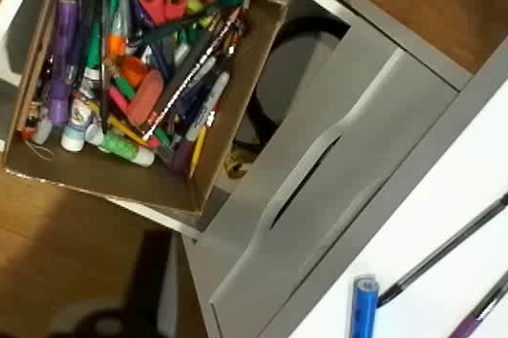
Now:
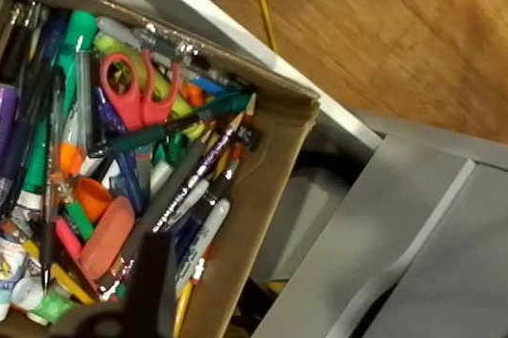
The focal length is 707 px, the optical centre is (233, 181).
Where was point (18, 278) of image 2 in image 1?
[88, 124]
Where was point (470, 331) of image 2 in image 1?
[372, 171]
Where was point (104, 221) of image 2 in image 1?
[142, 88]
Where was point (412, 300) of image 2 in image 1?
[348, 147]
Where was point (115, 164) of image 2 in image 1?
[148, 48]
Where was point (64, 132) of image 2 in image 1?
[112, 27]
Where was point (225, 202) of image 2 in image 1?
[225, 74]
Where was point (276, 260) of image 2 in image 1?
[287, 102]
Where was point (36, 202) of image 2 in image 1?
[96, 75]
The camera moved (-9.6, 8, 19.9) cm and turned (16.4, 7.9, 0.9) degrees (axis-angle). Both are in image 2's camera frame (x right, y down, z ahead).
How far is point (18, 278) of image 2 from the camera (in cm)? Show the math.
In image 1: (88, 124)
Lens distortion: small
With the camera's turn undone = (88, 124) rotated by (-16.4, -7.9, -0.9) degrees = (-21, 334)
Parallax in y = 334 - 278 = 56 px
Pixels from centre = 334 - 181 = 153 px
Depth = (focal length * move down - pixels from centre * move ahead) / parallax = (707 * 8 - 153 * 19.9) / 56 = (5656 - 3044.7) / 56 = 2611.3 / 56 = 46.6 cm
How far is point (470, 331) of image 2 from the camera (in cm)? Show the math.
In image 1: (372, 171)
Lens distortion: small
With the camera's turn undone = (372, 171) rotated by (-16.4, -7.9, -0.9) degrees = (277, 375)
Parallax in x = 277 - 470 = -193 px
Pixels from centre = 277 - 233 = 44 px
Depth = (focal length * move right - pixels from centre * move ahead) / parallax = (707 * (-9.6) - 44 * 19.9) / (-193) = (-6787.2 - 875.6) / (-193) = -7662.8 / (-193) = 39.7 cm
